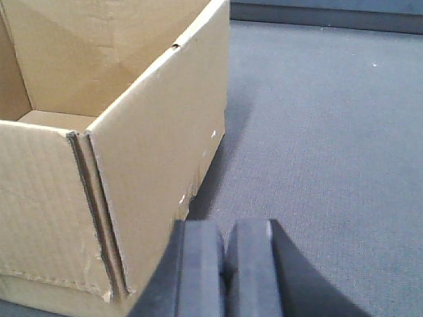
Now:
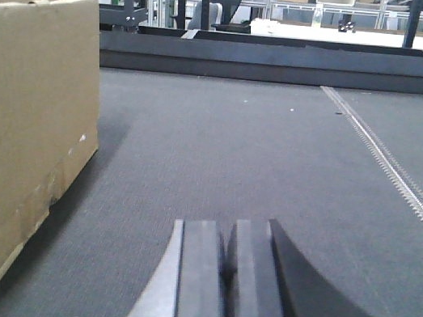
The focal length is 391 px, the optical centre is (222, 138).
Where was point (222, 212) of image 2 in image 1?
[347, 222]
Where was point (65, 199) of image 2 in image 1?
[201, 193]
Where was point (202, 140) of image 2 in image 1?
[326, 123]
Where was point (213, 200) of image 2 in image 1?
[338, 207]
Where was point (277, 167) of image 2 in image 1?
[409, 165]
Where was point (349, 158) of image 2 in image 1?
out of view
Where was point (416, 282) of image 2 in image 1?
out of view
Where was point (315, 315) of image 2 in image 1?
on the gripper
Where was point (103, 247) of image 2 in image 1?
hidden
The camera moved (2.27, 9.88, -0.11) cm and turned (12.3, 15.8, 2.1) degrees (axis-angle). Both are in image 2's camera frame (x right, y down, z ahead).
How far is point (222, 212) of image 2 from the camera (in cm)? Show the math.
Same point in image 1: (347, 222)
Lens distortion: small
Without the rotation = (347, 222) rotated by (-12.3, -15.8, -2.1) degrees = (244, 306)
Shift in y = 306 - 212 = 94 px
Pixels from centre = 306 - 138 = 168 px
Depth = (focal length * move down - pixels from centre * move ahead) / shift = (391 * 9.88 - 168 * (-0.11)) / 94 = (3863.08 - (-18.48)) / 94 = 3881.56 / 94 = 41.3 cm
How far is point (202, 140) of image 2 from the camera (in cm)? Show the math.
Same point in image 1: (326, 123)
Lens distortion: small
Without the rotation = (326, 123) rotated by (-12.3, -15.8, -2.1) degrees = (217, 205)
Shift in y = 205 - 140 = 65 px
Pixels from centre = 205 - 138 = 67 px
Depth = (focal length * move down - pixels from centre * move ahead) / shift = (391 * 9.88 - 67 * (-0.11)) / 65 = (3863.08 - (-7.37)) / 65 = 3870.45 / 65 = 59.5 cm
